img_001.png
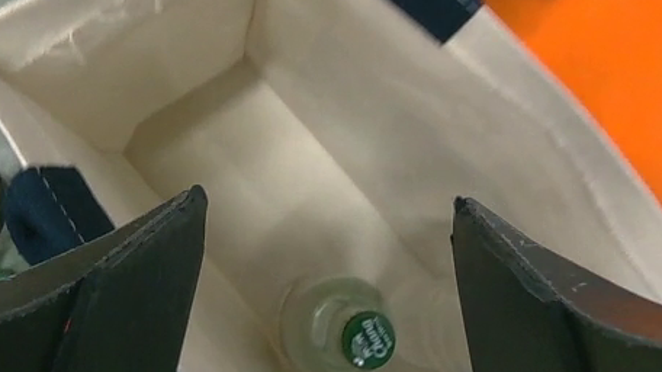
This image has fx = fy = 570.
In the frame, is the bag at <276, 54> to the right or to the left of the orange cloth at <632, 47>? Left
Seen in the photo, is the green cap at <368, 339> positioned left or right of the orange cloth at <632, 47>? Left
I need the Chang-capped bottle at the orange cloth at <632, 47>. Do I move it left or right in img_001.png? Right
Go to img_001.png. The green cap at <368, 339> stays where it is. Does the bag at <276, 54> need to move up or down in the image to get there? Down
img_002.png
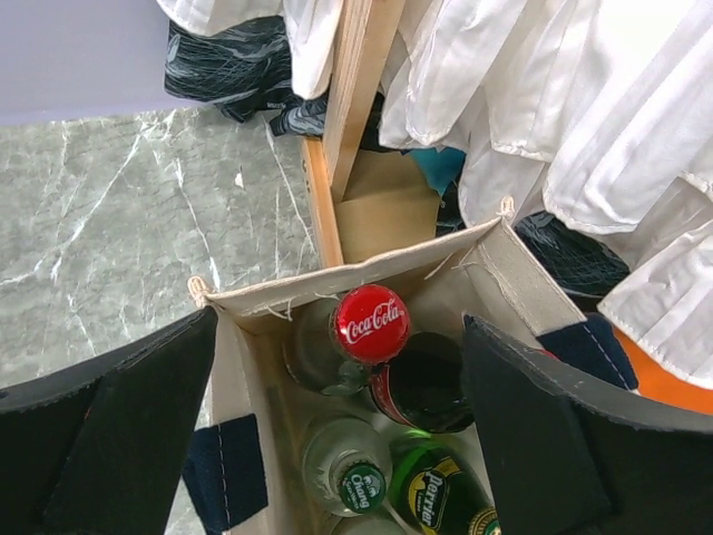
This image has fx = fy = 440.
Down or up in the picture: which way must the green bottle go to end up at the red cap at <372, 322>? Up
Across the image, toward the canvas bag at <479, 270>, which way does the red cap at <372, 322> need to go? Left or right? Right
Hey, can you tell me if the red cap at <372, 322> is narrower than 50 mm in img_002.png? Yes
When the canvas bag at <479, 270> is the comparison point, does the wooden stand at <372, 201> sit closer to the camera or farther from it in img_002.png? Farther
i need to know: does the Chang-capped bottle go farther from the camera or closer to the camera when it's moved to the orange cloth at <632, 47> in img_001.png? Farther
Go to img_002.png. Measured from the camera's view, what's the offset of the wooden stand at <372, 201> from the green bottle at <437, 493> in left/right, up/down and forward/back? 37 mm left, 223 mm up, 171 mm forward
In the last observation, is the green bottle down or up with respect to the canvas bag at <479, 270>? Down
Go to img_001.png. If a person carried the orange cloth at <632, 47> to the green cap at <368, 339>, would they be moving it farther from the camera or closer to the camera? Closer
